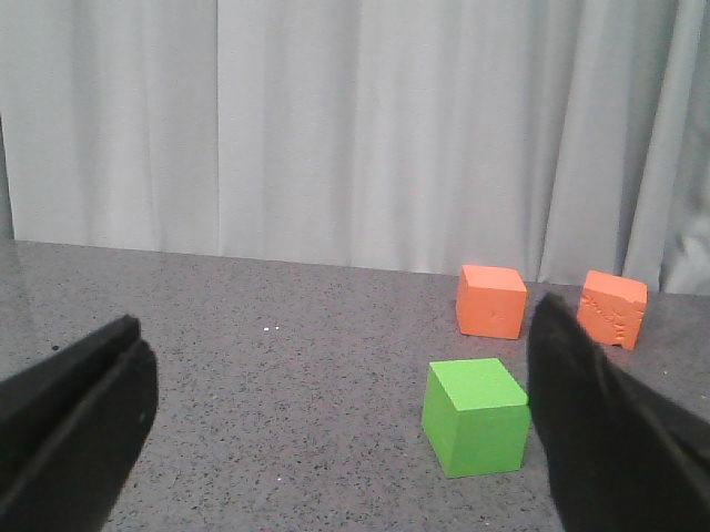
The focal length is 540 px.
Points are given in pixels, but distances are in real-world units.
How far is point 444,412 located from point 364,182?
0.379 meters

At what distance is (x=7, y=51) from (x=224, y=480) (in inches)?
24.26

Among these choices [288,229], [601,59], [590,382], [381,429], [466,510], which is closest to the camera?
[590,382]

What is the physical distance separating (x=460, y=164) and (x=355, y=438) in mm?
394

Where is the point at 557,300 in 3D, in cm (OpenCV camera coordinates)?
(3.5, 1.0, 9.6)

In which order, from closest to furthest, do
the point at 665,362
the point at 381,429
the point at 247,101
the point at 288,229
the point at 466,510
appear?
the point at 466,510
the point at 381,429
the point at 665,362
the point at 247,101
the point at 288,229

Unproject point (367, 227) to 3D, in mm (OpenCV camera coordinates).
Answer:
(16, -19, 744)

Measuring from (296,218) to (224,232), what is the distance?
0.337ft

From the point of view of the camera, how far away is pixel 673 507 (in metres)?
0.065

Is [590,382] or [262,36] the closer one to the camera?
[590,382]

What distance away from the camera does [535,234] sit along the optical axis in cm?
73.3

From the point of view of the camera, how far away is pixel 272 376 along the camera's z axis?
511 mm

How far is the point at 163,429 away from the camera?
17.23 inches

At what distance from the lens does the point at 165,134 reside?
2.327 ft

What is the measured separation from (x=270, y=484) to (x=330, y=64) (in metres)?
0.488

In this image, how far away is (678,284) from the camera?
74.7 centimetres

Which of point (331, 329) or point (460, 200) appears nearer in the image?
point (331, 329)

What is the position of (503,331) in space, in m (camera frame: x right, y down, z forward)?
(0.161, 0.099, 0.598)

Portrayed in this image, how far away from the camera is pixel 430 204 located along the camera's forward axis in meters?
0.726

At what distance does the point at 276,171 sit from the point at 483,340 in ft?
1.113

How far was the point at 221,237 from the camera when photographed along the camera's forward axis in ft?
2.478

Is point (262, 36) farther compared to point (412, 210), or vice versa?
point (412, 210)

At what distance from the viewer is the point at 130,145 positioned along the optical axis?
720mm
